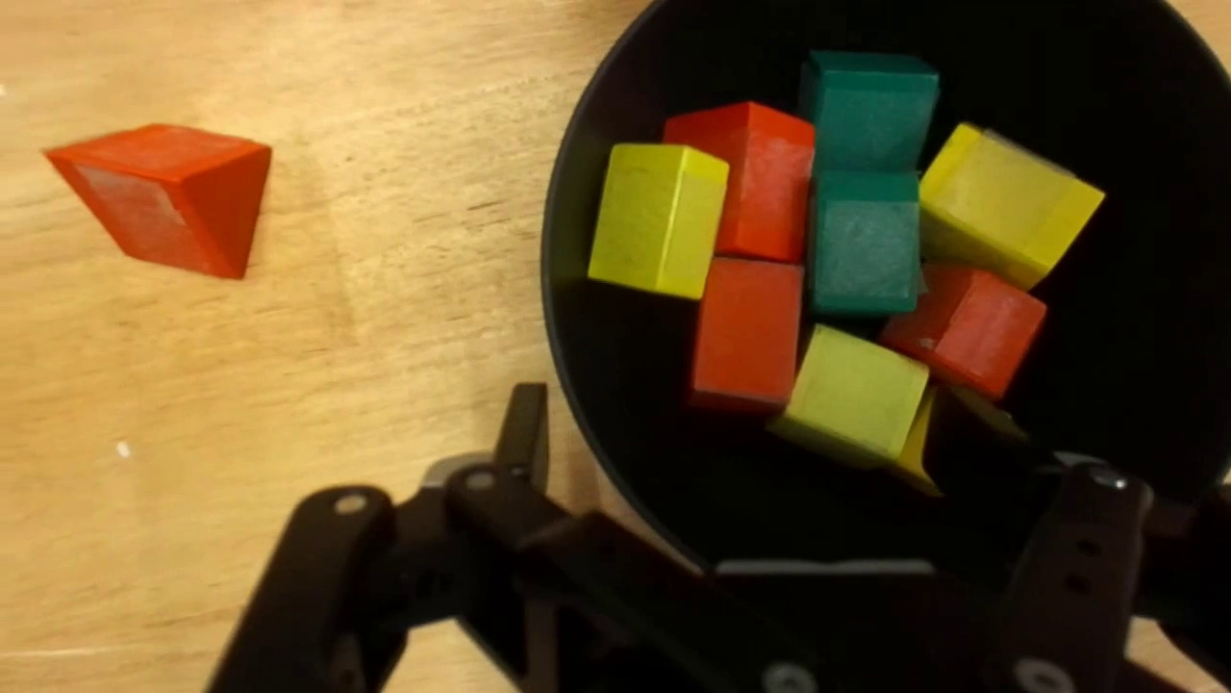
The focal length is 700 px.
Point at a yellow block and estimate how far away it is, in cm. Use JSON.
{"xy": [857, 393], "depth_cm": 19.3}
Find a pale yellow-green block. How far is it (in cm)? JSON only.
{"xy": [665, 191], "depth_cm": 17.7}
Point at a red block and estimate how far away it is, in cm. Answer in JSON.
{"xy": [758, 138], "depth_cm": 18.6}
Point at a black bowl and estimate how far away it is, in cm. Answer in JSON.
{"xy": [1088, 75], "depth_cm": 18.9}
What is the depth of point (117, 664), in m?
0.231
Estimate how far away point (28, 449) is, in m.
0.234
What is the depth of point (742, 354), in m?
0.186
